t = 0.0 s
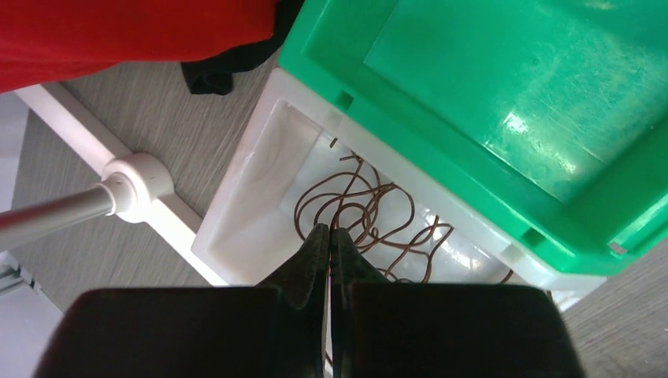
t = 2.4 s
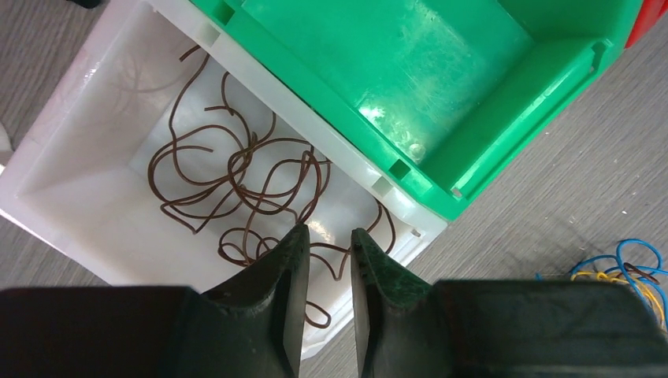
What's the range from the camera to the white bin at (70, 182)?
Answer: 164 mm
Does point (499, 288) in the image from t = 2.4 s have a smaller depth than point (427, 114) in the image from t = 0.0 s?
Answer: yes
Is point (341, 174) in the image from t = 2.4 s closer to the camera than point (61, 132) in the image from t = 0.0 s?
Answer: yes
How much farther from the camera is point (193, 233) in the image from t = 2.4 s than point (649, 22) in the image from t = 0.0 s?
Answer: 65 mm
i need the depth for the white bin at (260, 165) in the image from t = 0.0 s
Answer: 179 mm
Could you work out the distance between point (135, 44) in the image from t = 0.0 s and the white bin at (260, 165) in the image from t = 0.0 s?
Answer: 83 mm
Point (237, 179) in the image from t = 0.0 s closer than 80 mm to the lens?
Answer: no
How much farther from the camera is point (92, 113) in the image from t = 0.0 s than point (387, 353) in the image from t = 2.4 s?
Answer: 250 mm
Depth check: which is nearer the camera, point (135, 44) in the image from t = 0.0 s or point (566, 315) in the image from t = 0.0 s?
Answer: point (135, 44) in the image from t = 0.0 s
